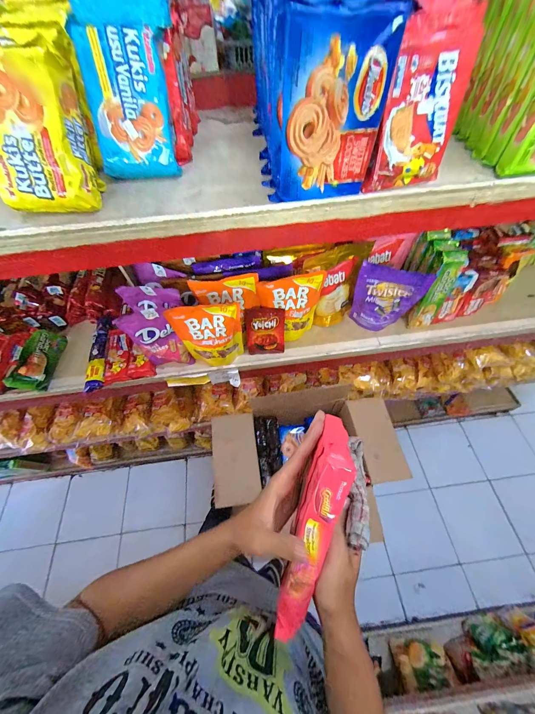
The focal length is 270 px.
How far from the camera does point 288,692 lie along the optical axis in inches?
10.54

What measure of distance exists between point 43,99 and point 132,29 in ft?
0.480

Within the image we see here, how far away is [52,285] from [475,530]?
1913 mm

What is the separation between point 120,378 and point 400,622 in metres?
1.393

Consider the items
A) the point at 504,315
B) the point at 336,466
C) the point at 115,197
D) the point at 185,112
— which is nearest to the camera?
the point at 336,466

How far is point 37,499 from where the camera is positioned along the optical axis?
1297mm

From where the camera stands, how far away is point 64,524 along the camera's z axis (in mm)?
1251

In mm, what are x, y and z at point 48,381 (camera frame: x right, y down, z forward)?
(-557, 61, 684)

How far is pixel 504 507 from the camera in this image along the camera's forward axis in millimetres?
1284

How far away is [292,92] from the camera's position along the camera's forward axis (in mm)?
273

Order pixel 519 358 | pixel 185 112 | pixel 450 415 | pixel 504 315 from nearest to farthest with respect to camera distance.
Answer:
pixel 185 112, pixel 519 358, pixel 504 315, pixel 450 415

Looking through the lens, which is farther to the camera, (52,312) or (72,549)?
(72,549)

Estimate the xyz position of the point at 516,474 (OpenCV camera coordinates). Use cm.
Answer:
(124.9, 58.7, 134.9)

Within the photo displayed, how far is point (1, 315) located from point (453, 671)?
5.725ft

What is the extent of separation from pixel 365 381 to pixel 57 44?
0.912m

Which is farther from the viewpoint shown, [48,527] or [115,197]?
[48,527]

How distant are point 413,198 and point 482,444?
1.558m

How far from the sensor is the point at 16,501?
1292mm

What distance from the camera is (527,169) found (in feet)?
1.265

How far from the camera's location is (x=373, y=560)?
1.198 metres

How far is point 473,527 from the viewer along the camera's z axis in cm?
125.5

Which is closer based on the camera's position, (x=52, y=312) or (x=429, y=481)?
(x=52, y=312)

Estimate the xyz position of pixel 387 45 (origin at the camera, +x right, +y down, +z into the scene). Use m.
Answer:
(0.113, -0.294, 0.254)
